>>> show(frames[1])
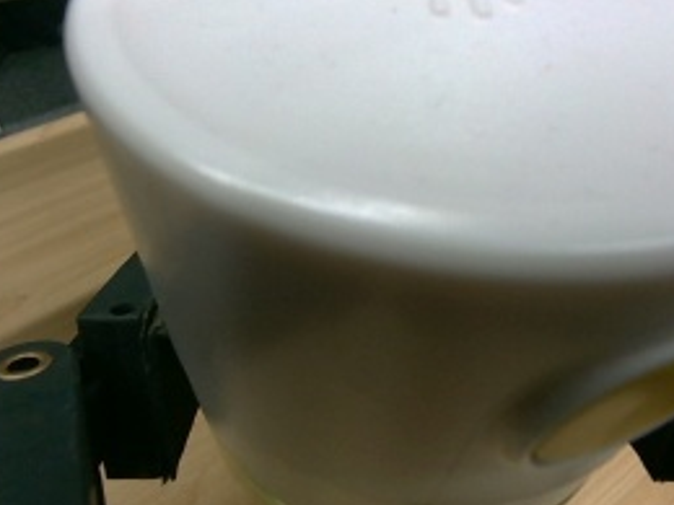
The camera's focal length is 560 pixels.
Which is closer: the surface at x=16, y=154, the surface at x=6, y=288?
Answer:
surface at x=6, y=288
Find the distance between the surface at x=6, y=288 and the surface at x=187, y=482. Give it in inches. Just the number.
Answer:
5.4
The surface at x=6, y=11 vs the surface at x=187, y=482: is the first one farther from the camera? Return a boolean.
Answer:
true
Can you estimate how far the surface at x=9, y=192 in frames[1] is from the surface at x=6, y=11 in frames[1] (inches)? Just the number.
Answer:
88.4
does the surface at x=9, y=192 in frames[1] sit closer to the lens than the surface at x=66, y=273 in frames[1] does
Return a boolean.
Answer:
false
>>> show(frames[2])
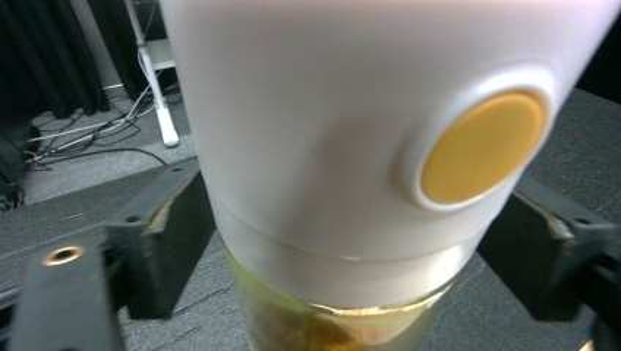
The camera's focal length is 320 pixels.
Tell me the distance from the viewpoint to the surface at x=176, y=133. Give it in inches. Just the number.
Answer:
73.3
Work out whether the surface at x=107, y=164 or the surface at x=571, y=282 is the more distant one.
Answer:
surface at x=107, y=164
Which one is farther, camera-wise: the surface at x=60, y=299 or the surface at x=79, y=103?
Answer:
surface at x=79, y=103
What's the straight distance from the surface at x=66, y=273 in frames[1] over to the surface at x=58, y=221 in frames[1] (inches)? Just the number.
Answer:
1.6
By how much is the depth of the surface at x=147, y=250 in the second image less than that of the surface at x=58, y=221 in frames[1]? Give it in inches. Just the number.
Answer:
9.1
